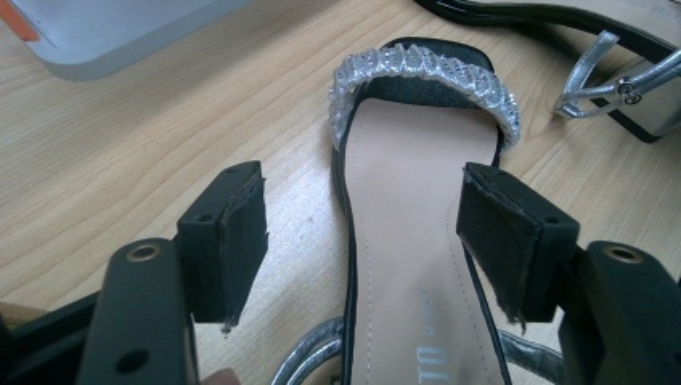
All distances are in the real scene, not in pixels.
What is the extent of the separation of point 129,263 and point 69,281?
10.8 cm

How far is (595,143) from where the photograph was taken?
211 millimetres

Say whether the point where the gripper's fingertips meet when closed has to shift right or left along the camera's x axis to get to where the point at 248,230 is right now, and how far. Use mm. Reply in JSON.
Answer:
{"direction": "left", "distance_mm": 28}

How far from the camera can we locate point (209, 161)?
0.18 metres

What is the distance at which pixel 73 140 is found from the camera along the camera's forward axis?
0.570 ft

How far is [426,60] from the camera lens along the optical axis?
0.521 ft

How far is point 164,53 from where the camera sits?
205 millimetres

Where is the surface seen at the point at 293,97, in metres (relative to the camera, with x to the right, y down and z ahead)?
(-0.027, -0.055, 0.201)

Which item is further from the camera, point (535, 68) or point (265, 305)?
point (535, 68)

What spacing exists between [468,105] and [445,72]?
3.9cm

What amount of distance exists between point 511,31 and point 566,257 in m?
0.23

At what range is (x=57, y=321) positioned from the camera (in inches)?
2.45

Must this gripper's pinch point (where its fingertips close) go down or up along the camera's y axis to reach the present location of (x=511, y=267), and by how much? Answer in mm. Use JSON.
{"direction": "down", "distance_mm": 22}

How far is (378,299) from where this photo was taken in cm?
11.5

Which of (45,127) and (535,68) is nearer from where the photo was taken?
(45,127)

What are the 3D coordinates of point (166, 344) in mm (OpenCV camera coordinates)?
(-26, 22, 51)

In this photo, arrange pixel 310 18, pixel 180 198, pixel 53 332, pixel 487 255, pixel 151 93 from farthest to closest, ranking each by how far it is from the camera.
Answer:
pixel 310 18, pixel 151 93, pixel 180 198, pixel 487 255, pixel 53 332

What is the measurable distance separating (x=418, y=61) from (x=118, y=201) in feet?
0.50

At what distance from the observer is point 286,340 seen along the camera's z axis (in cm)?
14.4

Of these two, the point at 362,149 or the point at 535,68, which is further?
the point at 535,68

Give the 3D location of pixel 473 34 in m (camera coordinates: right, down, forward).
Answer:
(0.094, -0.112, 0.244)

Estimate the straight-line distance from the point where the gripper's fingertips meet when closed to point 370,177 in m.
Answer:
0.06

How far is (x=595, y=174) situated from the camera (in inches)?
7.90

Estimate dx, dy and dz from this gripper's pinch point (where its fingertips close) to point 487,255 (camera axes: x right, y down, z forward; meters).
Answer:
(0.033, 0.021, -0.019)

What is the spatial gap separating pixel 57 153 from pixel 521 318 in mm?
207

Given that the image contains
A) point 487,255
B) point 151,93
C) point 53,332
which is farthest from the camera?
point 151,93

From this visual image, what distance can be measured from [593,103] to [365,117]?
15.9 centimetres
